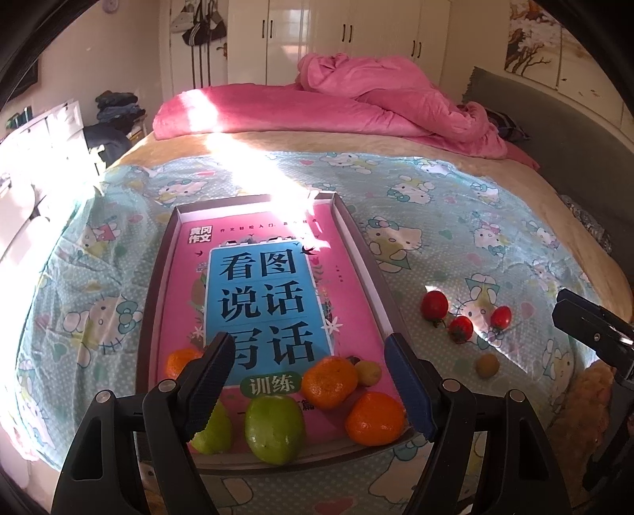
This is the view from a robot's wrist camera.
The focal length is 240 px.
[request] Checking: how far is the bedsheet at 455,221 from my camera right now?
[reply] 37.8 cm
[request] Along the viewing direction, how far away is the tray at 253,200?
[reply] 31.1 cm
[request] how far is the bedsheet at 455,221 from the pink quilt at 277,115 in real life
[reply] 57.2 cm
